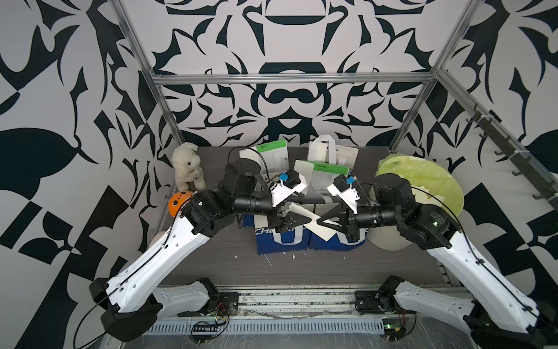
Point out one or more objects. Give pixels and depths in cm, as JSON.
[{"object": "white blue back right bag", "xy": [322, 148], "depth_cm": 89.4}, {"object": "aluminium frame", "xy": [428, 76], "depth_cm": 95.9}, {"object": "white plush rabbit toy", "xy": [187, 161], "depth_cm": 92.9}]
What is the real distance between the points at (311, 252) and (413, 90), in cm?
87.0
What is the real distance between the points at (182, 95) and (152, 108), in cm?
14.8
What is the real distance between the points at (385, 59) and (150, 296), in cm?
110.1
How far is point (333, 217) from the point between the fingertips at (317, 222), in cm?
5.2
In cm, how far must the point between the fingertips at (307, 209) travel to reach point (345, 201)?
10.1
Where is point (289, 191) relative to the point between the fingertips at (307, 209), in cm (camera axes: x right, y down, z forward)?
-5.0, -5.4, -8.7
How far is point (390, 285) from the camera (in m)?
0.67
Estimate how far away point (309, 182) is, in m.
0.83
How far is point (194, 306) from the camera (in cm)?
60.2
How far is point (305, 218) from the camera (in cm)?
52.1
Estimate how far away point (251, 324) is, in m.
0.72
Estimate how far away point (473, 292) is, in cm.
41.9
